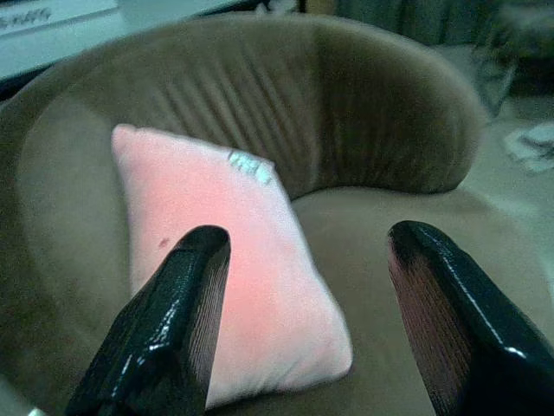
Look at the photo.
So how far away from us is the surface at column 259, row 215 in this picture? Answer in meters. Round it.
About 0.48 meters.
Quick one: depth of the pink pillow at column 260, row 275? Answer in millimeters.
About 404 millimeters.
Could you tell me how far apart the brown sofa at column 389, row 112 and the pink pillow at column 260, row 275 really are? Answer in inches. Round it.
About 18 inches.
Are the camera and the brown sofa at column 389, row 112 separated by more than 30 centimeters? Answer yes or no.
Yes.
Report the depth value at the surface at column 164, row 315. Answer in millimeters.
About 62 millimeters.
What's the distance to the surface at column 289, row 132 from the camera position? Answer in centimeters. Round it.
About 70 centimeters.
